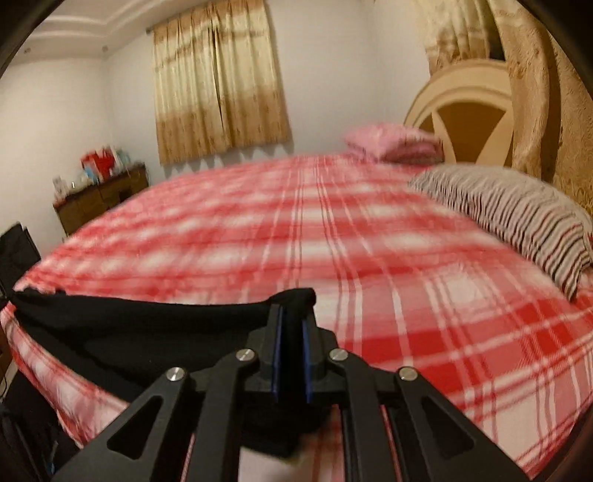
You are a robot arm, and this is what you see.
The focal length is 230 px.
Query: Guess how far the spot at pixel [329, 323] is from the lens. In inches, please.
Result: 8.0 in.
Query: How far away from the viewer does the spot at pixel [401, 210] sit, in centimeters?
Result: 48.1 cm.
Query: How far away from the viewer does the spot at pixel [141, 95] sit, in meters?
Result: 1.859 m.
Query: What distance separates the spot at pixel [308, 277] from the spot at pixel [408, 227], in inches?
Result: 9.8 in.
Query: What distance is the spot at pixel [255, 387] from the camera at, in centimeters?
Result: 6.5 cm.
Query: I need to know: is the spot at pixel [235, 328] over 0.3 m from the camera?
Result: No.
